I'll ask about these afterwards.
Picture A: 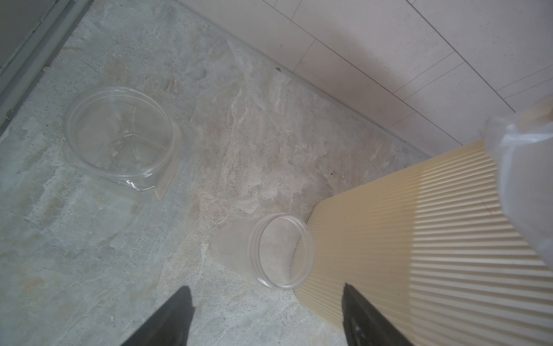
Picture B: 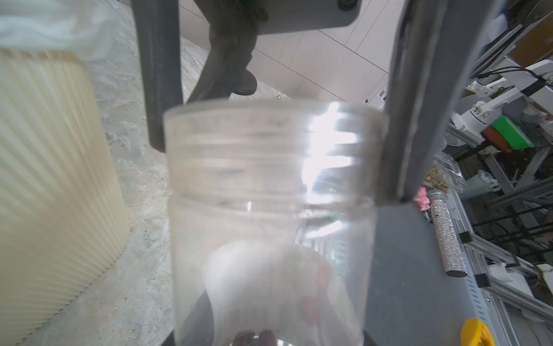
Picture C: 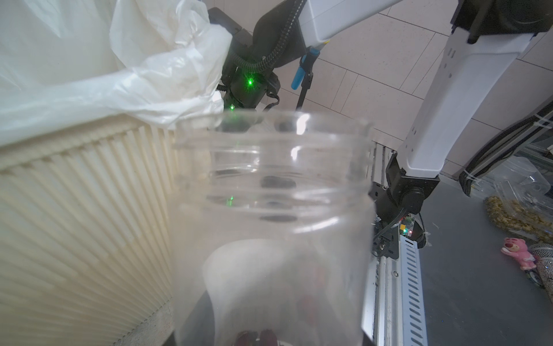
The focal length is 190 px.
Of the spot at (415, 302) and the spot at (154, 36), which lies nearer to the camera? the spot at (154, 36)
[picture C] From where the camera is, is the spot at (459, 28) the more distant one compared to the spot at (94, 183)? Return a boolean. true
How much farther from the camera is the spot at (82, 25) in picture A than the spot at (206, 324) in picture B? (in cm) 21.7 cm
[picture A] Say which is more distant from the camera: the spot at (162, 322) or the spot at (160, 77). the spot at (160, 77)
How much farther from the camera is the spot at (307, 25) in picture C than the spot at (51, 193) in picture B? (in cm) 10.5 cm
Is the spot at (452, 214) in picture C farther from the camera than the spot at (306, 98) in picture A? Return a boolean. true
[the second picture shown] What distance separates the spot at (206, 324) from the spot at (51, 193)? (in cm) approximately 15.3 cm
